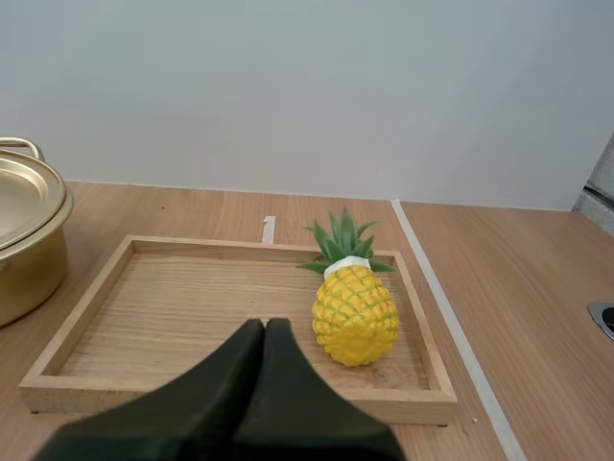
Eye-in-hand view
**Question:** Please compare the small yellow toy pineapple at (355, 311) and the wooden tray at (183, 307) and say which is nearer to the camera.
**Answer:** It's the small yellow toy pineapple.

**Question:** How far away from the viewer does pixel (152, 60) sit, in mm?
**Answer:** Roughly 399 millimeters from the viewpoint.

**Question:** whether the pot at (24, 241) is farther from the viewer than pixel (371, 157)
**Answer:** No.

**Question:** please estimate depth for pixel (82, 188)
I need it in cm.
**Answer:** Its depth is about 46 centimeters.

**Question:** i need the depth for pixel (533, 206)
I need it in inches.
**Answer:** About 20 inches from the camera.

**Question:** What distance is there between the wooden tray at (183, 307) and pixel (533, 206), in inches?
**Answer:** Around 19 inches.

